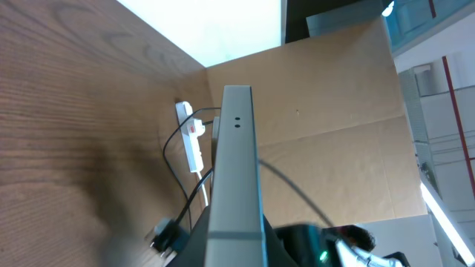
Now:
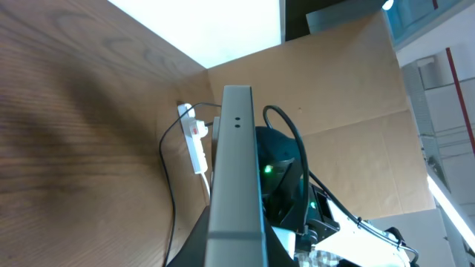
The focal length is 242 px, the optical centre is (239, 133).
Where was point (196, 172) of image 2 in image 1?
[192, 170]
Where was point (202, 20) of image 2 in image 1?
[204, 19]
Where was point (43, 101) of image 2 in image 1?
[41, 94]
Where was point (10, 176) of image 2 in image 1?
[6, 168]
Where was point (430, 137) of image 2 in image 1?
[423, 144]
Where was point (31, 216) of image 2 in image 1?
[26, 209]
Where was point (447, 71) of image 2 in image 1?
[443, 79]
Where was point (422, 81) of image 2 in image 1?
[418, 88]
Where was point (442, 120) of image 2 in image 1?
[436, 127]
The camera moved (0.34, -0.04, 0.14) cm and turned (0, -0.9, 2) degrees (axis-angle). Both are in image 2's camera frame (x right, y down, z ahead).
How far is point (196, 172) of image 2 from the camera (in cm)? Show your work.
Match in image 1: (192, 170)
Lens distortion: small
Corrected for the turn = (192, 170) rotated by (0, 0.9, -2) degrees = (197, 171)
Shift in x = 197 - 196 = 1 px, too small to triangulate
Depth by eye: about 70.5 cm
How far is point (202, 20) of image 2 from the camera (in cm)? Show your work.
Match in image 1: (204, 19)
Lens distortion: small
Corrected for the turn = (204, 19) rotated by (0, 0.9, -2) degrees = (204, 20)
Shift in x = 204 - 202 = 2 px, too small to triangulate
Depth by eye: about 70.9 cm
